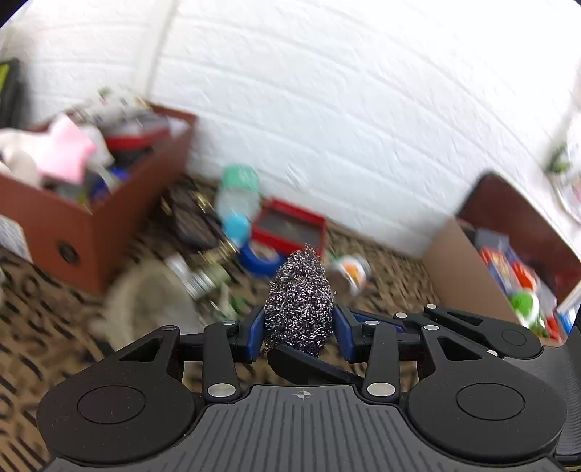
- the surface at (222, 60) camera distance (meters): 0.34
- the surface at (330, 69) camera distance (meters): 0.35
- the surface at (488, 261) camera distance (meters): 0.36
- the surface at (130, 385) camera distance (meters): 0.05
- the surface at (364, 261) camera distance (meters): 0.37
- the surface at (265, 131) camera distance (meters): 0.41
